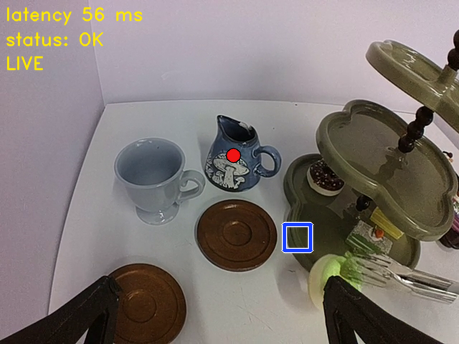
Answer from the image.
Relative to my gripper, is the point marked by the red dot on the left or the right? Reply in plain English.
Right, no doubt.
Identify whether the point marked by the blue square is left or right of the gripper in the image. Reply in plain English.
Hmm, right.
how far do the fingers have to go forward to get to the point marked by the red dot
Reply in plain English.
Around 26.5cm to go.
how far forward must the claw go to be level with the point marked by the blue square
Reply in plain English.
Still 18.8cm.
